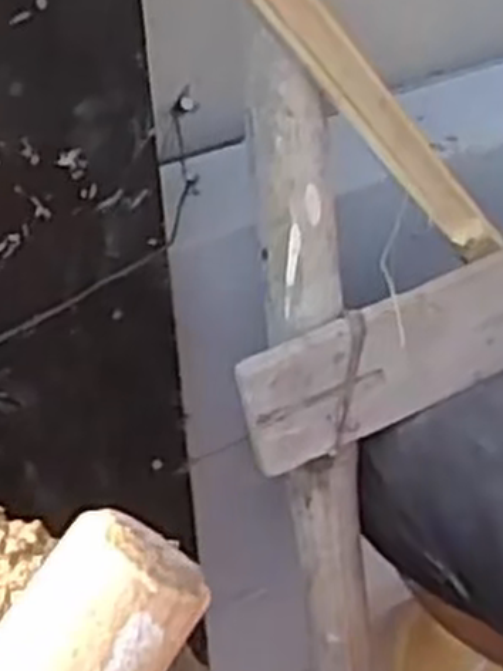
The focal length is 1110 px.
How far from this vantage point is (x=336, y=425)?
631 mm

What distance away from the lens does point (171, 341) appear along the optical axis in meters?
0.664

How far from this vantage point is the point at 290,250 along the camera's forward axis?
59.8cm

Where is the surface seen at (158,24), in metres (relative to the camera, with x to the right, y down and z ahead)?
(-0.055, -0.186, 0.672)

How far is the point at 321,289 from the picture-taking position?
2.009 feet

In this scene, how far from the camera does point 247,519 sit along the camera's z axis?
0.881m

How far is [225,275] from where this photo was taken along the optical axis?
2.221 feet

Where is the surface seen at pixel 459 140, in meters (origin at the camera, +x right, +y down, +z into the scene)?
(0.135, -0.127, 0.709)

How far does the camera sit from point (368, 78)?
0.565 m

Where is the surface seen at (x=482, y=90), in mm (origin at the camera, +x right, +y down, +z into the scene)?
(157, -167, 742)

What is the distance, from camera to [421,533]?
659mm

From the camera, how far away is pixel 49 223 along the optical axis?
1.853ft

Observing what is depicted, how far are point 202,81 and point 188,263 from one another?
12.2cm

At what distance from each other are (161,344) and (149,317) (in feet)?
0.081
